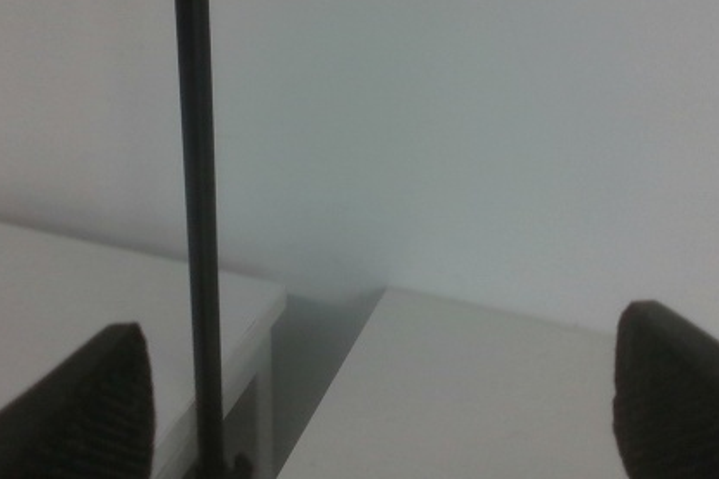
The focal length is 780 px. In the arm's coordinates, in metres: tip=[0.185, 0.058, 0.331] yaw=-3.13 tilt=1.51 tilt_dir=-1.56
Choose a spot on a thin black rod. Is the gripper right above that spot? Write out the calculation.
Thin black rod: pixel (197, 168)
Going straight down, the gripper lands: below the picture
Gap right in the picture ≈ -0.091 m
Gap up in the picture ≈ 0.309 m
Picture right, in the arm's axes = (cos(yaw), sin(yaw)) = (cos(-3.13), sin(-3.13)) = (-1.000, -0.012)
Picture up, in the arm's axes = (-sin(yaw), cos(yaw)) = (0.012, -1.000)
Move = gap right × picture right + gap up × picture up = -0.091 × (-1.000, -0.012) + 0.309 × (0.012, -1.000) = (0.095, -0.308) m
Goal = tip + move = (0.185, 0.058) + (0.095, -0.308) = (0.280, -0.250) m
Distance to move = √(0.095² + (-0.308)²) = 0.322 m
Lined up (within 0.02 m)? 0.322 ≥ 0.02, so no
